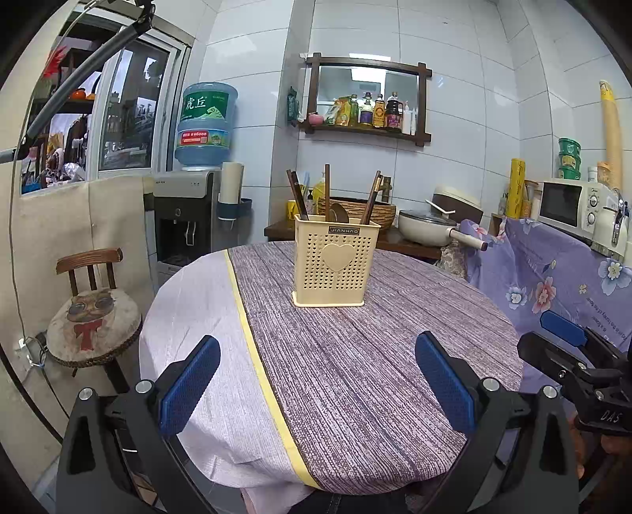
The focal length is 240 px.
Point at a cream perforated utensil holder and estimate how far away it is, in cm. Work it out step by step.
Location: (335, 263)
Edge pixels: (294, 260), (371, 263)
Size in pixels = √((371 − 294)² + (263 − 260)²) = 77 px
Actual size ≈ 13.5 cm
Distance from the camera = focal length × actual size ÷ size in pixels = 240 × 13.5 ÷ 77 = 42.1 cm
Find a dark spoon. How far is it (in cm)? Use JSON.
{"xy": [338, 213], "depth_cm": 43.0}
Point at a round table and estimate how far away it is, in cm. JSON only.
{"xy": [355, 376], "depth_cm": 27.5}
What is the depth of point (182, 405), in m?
0.07
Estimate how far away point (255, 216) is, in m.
1.12
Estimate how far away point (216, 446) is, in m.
0.16
